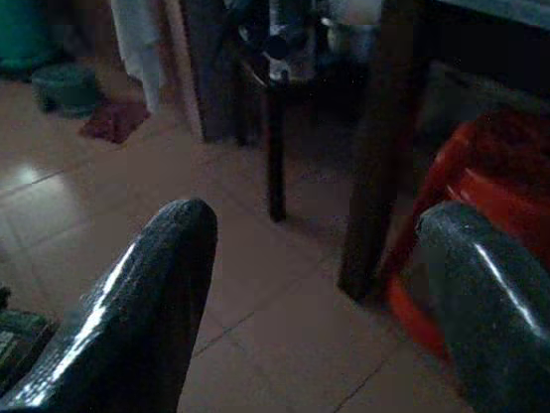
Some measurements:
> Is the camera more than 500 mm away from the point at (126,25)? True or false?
true
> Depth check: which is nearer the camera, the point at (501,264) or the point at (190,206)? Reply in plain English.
The closer one is the point at (501,264).
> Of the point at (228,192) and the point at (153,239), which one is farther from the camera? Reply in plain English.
The point at (228,192) lies farther out.
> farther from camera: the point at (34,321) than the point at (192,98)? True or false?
false
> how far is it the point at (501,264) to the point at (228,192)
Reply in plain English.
Roughly 1096 mm.
